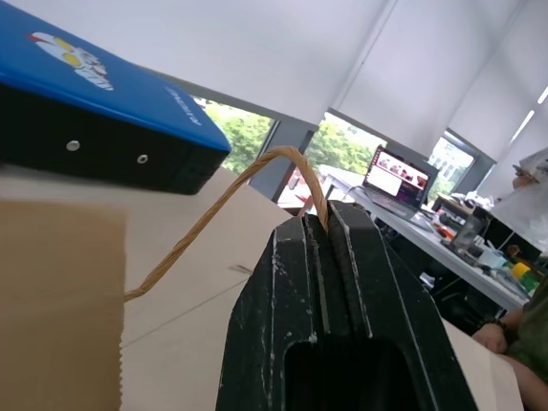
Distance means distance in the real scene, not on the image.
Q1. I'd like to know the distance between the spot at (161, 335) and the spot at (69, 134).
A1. 0.230 m

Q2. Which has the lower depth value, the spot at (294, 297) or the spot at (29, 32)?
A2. the spot at (294, 297)

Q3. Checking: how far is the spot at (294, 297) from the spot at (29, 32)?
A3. 0.485 m

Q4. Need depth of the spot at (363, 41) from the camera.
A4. 1.393 m

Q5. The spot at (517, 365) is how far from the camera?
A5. 0.860 m

